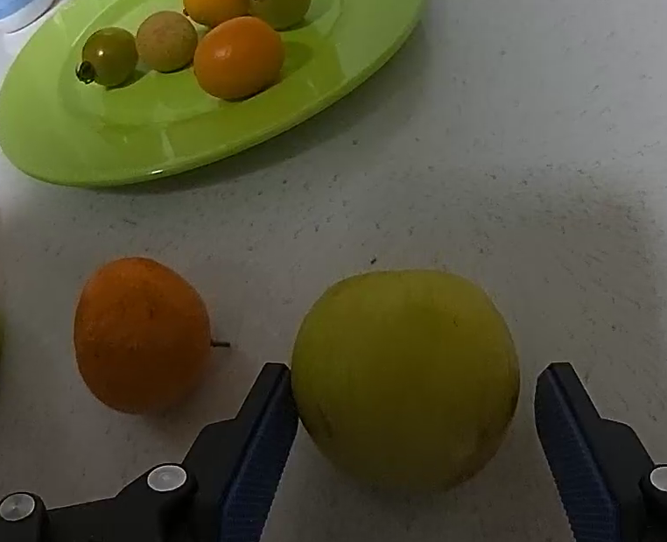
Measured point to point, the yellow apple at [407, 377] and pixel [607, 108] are 14.9 cm apart.
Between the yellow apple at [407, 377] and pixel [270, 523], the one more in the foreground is the yellow apple at [407, 377].
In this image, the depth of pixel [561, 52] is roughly 20.2 cm.
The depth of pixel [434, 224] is 16.7 cm.
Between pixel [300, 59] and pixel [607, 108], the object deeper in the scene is pixel [300, 59].
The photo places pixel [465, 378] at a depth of 9.5 cm.
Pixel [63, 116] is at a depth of 21.9 cm.
